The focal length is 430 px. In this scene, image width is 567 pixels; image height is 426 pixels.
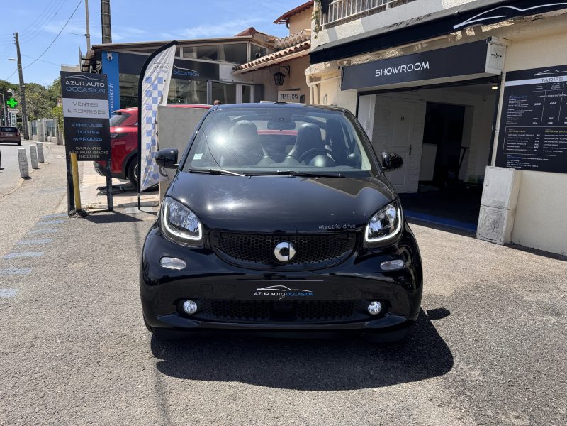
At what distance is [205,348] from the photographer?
293 centimetres

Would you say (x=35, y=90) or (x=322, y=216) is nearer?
(x=322, y=216)

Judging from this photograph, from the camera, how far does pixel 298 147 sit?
3.68 meters

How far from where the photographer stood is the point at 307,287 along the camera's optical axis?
8.18 ft

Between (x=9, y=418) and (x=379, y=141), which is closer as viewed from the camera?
(x=9, y=418)

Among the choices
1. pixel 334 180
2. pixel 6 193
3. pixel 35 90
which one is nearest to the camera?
pixel 334 180

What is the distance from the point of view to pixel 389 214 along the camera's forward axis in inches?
112

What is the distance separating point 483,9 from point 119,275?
5630 millimetres

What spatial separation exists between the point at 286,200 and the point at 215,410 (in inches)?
50.1

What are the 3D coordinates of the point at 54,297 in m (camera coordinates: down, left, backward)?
(0.75, 2.02, -3.81)

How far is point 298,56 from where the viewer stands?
1206cm

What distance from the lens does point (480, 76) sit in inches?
253

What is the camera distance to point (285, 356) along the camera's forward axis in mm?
2834

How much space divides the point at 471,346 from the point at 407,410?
3.30 ft

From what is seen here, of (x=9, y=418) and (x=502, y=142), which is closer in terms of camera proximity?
(x=9, y=418)

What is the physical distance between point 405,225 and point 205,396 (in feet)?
5.43

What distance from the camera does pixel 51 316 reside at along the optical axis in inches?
135

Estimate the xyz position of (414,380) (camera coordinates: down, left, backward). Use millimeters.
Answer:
(1012, -794, -2604)

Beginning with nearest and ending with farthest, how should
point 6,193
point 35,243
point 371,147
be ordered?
point 371,147, point 35,243, point 6,193

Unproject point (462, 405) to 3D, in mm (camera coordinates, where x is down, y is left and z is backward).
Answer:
(1062, -987, -2379)

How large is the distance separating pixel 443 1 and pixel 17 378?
738 centimetres

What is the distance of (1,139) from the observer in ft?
110

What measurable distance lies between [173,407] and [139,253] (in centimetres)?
318
